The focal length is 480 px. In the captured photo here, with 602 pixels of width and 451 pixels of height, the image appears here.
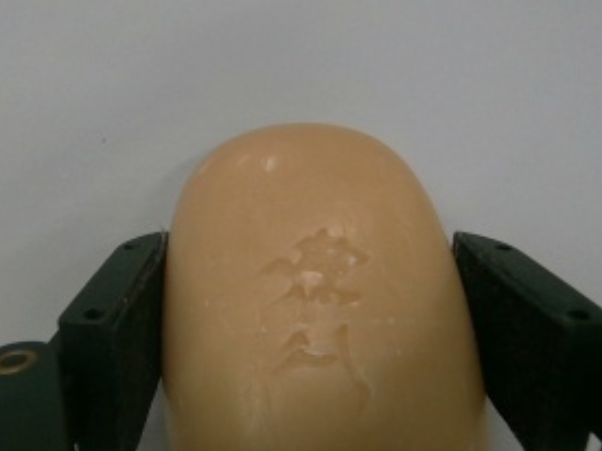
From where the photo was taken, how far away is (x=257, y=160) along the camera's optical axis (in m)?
0.087

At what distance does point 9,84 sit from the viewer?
12.7cm

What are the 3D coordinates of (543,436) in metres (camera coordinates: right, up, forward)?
(0.035, -0.031, 0.071)

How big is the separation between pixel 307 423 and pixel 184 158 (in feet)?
0.253

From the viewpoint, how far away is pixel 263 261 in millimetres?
77

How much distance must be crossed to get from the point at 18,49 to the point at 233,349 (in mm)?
118

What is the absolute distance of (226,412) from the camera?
0.221 ft

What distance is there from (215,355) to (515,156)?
95 mm

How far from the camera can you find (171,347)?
3.03 inches

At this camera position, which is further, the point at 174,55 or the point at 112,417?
the point at 174,55

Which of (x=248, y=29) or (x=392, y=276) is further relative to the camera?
(x=248, y=29)

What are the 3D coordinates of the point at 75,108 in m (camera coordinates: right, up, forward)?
(-0.061, 0.032, 0.125)

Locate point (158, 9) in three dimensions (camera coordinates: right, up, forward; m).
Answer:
(-0.043, 0.065, 0.141)

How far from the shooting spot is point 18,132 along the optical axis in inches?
4.75

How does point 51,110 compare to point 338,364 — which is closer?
point 338,364

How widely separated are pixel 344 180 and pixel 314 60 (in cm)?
6.4

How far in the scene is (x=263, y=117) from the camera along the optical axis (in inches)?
5.02

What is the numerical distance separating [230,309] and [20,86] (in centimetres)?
10.0

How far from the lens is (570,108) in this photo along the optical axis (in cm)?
13.5

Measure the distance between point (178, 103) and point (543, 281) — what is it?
3.80 inches

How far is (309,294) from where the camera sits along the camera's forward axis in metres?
0.074
